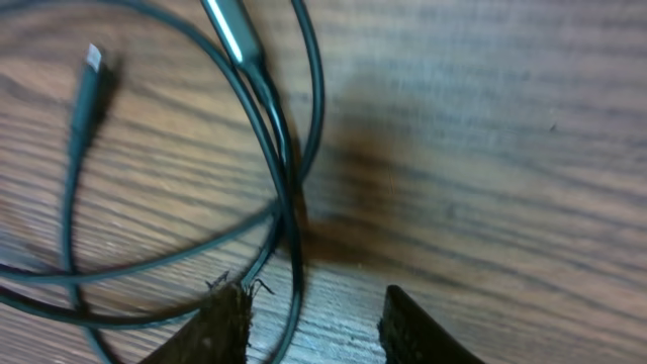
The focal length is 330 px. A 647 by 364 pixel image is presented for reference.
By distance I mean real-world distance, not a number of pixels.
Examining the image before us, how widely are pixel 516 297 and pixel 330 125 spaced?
8.4 cm

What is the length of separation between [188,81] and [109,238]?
0.069 meters

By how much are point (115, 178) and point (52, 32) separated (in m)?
0.060

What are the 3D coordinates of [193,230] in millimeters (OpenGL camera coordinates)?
(-48, -19, -122)

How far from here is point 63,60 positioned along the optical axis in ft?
0.404

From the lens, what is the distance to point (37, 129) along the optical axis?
12.8 centimetres

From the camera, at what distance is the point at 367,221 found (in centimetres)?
11.3

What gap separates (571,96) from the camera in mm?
100

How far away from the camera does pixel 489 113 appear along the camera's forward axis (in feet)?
0.340

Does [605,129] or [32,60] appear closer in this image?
[605,129]

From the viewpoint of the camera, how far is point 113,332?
13.2 centimetres

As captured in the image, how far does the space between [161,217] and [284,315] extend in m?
0.059

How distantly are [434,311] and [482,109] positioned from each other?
0.228 feet

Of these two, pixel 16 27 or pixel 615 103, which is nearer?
pixel 615 103

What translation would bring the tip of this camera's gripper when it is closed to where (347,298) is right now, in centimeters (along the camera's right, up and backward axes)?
(1.0, -0.7, -2.2)

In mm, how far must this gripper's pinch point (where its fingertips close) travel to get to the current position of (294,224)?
29

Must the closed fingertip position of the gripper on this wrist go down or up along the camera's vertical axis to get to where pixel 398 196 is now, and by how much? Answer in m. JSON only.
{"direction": "up", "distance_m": 0.029}

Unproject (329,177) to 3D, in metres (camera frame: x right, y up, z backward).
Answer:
(0.003, 0.001, -0.113)

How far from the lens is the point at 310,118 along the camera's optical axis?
0.112 meters

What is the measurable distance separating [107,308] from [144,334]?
18 millimetres

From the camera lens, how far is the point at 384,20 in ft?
0.346

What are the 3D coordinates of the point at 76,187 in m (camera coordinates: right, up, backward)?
(-0.096, -0.003, -0.128)

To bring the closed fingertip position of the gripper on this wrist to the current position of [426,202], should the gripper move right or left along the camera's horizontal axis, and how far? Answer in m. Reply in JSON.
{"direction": "right", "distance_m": 0.035}

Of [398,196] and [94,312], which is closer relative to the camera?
[398,196]

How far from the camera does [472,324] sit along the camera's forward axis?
0.111 meters
